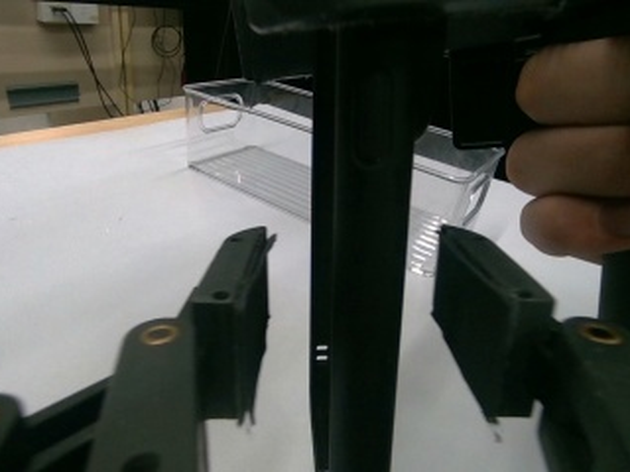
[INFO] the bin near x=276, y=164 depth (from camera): 33.9 centimetres.
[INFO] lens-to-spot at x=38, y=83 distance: 130.7 centimetres.
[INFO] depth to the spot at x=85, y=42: 135.8 centimetres.
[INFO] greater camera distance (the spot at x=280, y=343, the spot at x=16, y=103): The spot at x=16, y=103.
